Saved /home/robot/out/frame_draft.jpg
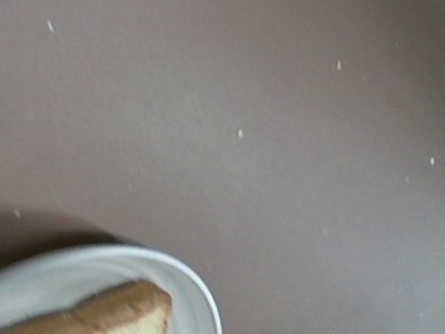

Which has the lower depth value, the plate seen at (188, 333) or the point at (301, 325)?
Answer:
Looks like the plate seen at (188, 333).
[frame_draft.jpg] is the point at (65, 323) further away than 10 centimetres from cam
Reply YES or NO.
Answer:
YES
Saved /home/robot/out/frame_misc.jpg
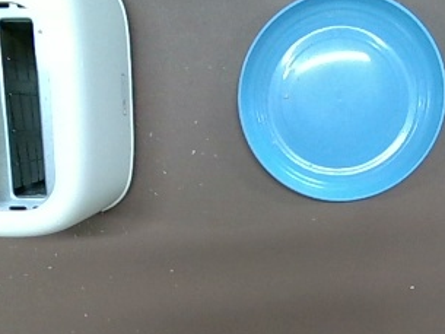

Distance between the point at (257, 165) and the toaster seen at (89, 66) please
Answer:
Looks like 20.5 centimetres.
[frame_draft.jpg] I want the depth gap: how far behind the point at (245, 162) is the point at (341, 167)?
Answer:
By about 7.6 centimetres.
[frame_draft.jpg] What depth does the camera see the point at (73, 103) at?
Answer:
Around 23.2 centimetres.
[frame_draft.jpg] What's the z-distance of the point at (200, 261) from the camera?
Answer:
That's 32.5 centimetres.
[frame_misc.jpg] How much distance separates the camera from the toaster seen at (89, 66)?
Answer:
Depth: 44.4 centimetres.
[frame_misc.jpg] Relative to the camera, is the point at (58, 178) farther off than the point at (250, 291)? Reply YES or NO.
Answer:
NO
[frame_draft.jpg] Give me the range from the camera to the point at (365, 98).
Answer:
About 39.0 centimetres from the camera.
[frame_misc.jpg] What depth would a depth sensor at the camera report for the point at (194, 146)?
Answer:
Close to 58.1 centimetres.
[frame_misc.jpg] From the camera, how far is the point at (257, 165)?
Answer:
Around 57.8 centimetres.
